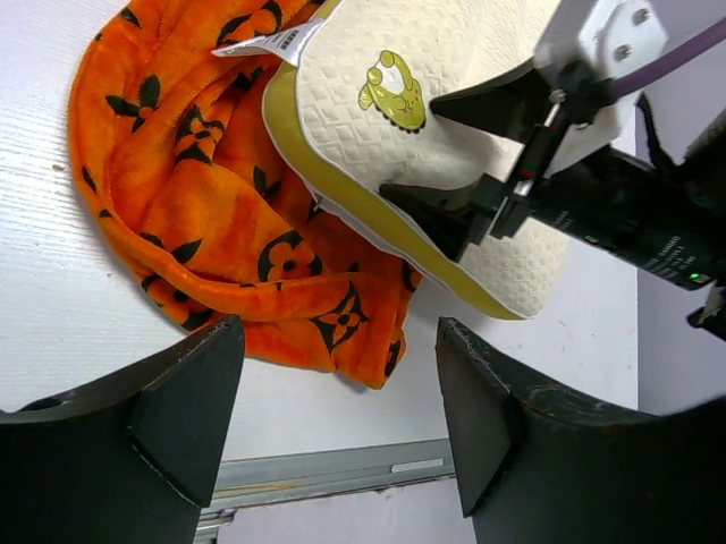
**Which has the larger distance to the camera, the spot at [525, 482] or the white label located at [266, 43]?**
white label located at [266, 43]

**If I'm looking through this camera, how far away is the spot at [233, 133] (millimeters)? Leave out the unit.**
336

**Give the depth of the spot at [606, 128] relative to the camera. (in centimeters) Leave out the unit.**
20

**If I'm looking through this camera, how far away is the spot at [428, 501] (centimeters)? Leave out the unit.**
47

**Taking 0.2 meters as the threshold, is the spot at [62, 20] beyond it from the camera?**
Yes.

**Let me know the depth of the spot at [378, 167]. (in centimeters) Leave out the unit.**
31

